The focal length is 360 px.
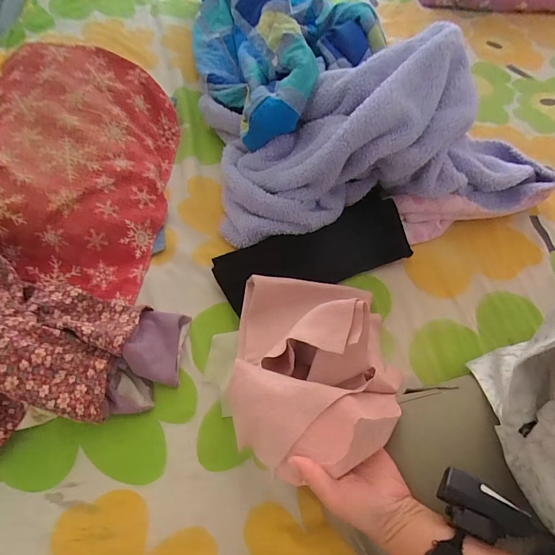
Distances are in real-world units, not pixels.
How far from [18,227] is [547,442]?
0.73m

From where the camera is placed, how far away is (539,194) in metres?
0.72

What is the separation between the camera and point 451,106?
2.090ft

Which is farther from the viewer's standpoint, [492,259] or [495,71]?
[495,71]

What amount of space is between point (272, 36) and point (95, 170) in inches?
15.94

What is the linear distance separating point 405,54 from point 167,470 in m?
0.78

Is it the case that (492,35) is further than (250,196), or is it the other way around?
(492,35)

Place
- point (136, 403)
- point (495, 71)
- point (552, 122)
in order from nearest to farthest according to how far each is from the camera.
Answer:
point (136, 403) < point (552, 122) < point (495, 71)

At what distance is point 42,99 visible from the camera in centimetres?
69.9

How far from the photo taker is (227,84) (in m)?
0.78

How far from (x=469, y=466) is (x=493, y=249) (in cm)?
53.9

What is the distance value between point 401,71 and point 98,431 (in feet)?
2.33

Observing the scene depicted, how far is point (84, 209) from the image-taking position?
613mm

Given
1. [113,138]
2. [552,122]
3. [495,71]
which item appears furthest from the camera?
[495,71]

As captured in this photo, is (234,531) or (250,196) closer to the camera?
(234,531)

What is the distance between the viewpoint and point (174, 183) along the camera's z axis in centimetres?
71.6

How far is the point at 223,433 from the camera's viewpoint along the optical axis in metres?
0.50

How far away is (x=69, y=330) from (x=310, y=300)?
1.144 feet

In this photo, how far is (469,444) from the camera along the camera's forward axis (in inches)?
15.26

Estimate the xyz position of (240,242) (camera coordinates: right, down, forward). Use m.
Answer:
(-0.067, -0.060, 0.653)

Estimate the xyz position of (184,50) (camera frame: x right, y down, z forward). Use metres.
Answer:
(-0.249, -0.603, 1.006)

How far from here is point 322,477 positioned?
0.34 meters

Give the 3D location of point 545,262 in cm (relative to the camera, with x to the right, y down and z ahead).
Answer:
(52.4, -2.6, 71.2)
